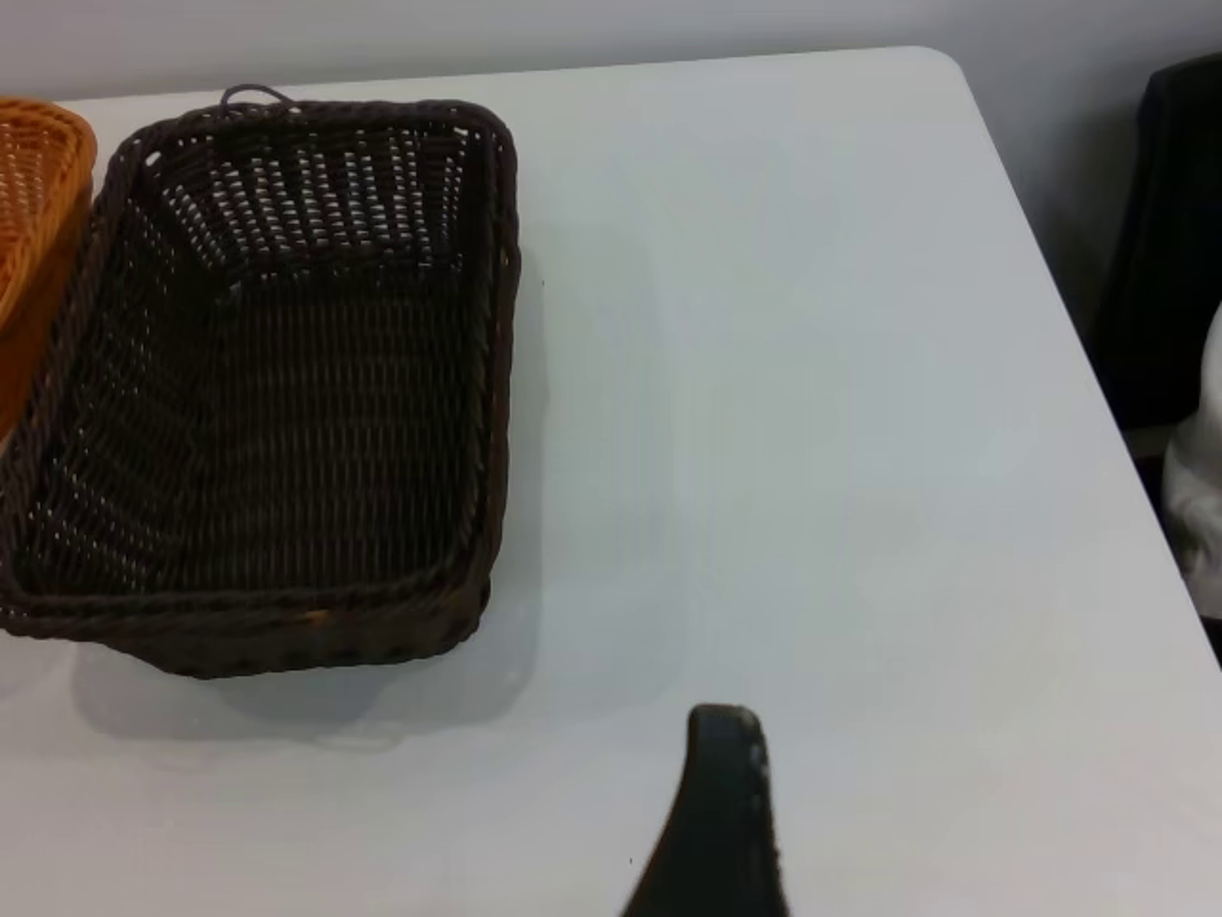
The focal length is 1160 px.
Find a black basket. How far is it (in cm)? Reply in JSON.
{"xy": [285, 384], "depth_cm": 60.3}
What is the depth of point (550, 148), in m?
0.704
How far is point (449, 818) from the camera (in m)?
0.477
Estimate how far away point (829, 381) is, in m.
0.600
